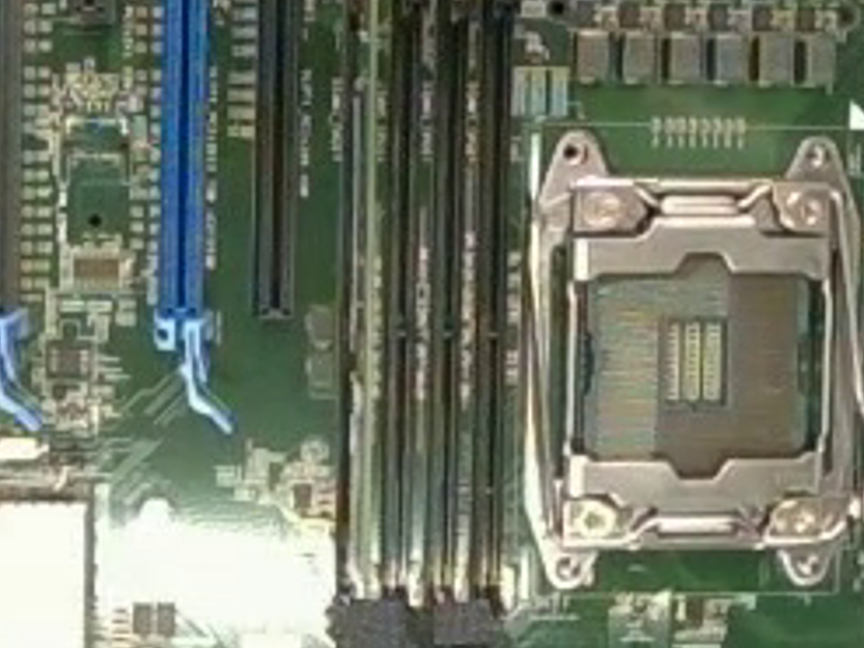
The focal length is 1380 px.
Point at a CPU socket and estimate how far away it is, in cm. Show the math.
Position in the image: (694, 341)
Opposite edges: (701, 180), (701, 548)
Size in the image = 548 - 180 = 368 px
True size ≈ 8.4 cm
Depth = focal length * true size / size in the image = 1380 * 8.4 / 368 = 31.5 cm
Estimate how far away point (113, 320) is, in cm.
31.0
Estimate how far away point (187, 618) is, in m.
0.31
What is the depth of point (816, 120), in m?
0.32
